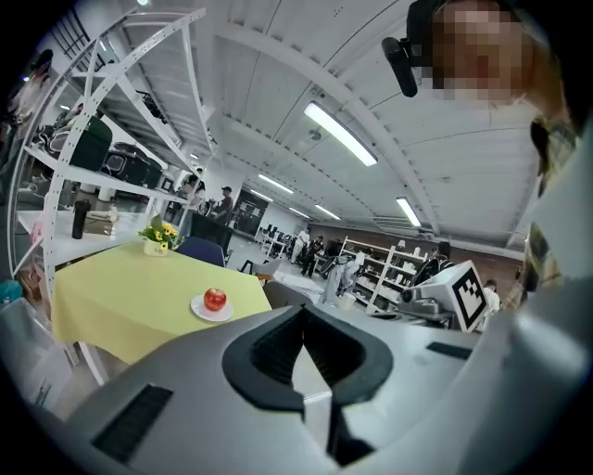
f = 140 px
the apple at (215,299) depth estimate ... 40 cm
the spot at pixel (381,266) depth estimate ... 392 cm
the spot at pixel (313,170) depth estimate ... 320 cm
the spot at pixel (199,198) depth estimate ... 216 cm
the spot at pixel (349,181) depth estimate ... 315 cm
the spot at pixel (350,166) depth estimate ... 260 cm
